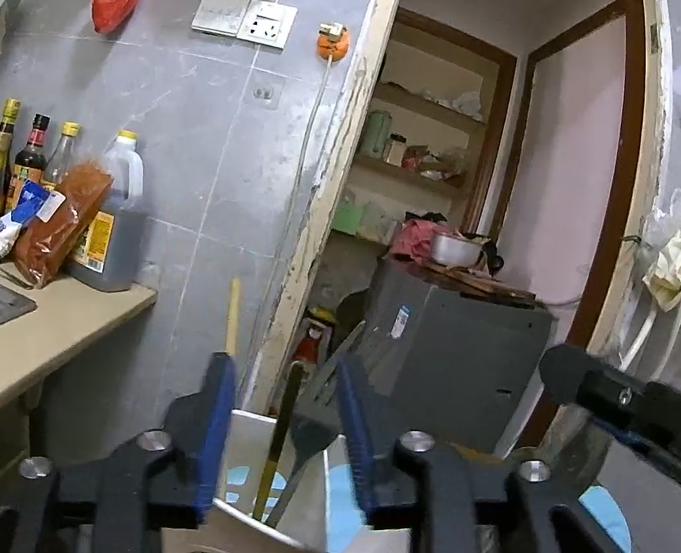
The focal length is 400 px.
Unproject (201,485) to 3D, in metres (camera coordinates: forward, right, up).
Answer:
(0.069, -0.026, -0.042)

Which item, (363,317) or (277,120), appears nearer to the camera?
(277,120)

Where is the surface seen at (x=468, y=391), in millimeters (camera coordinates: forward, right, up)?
(1163, 399, -351)

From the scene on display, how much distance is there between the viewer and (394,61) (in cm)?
190.1

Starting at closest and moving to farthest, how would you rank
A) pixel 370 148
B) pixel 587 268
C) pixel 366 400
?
pixel 366 400, pixel 587 268, pixel 370 148

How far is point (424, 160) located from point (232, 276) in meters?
1.570

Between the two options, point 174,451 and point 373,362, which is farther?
point 373,362

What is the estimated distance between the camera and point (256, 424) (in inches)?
6.41

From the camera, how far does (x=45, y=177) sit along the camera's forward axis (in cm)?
55.2

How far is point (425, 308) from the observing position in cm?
108.0

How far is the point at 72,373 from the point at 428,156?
6.058 ft

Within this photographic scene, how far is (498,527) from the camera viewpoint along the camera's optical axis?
7.2cm

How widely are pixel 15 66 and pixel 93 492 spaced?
90.1 centimetres

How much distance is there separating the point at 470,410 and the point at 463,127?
1.472m

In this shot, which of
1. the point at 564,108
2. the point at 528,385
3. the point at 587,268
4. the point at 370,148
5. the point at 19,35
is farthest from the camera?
the point at 370,148

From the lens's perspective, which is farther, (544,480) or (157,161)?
(157,161)

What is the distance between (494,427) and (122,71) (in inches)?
55.68

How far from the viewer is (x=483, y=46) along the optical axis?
5.895 feet

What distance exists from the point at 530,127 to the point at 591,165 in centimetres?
62.0

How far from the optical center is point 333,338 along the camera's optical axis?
5.786 feet

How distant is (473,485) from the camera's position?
74 mm

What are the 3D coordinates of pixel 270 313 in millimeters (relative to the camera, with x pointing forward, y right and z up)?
(682, -119, -63)

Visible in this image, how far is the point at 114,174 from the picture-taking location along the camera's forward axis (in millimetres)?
532
